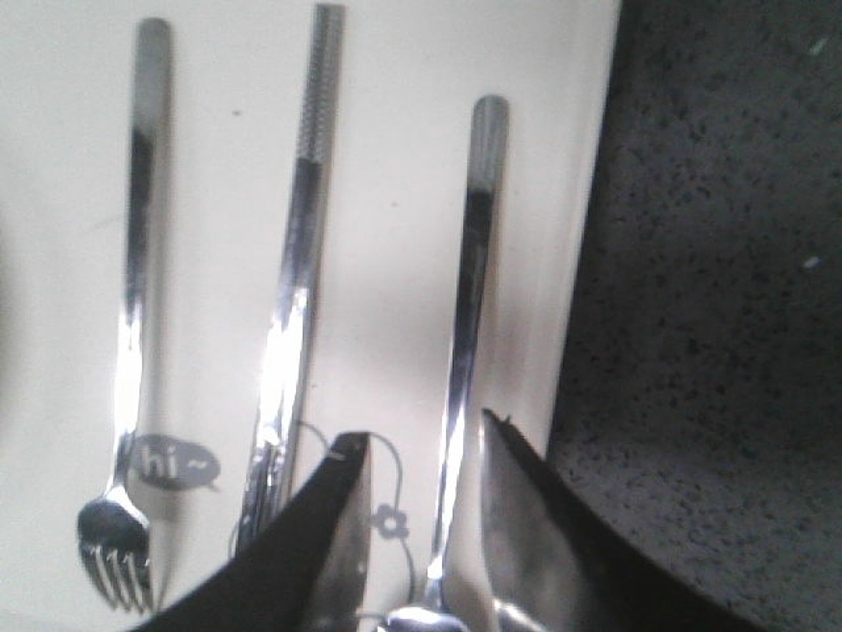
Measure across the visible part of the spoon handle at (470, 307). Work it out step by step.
Real span ≈ 14.9 cm
Edge pixels: (440, 608), (492, 95)
Span in pixels = √((492 - 440)² + (608 - 95)²) = 516 px
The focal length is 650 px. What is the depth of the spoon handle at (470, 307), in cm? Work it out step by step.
Depth = focal length × real span / span in pixels = 650 × 14.9 / 516 = 18.8 cm
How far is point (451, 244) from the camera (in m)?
0.18
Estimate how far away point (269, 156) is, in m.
0.19
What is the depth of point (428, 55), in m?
0.17
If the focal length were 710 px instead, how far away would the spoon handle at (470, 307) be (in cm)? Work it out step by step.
Depth = focal length × real span / span in pixels = 710 × 14.9 / 516 = 20.5 cm
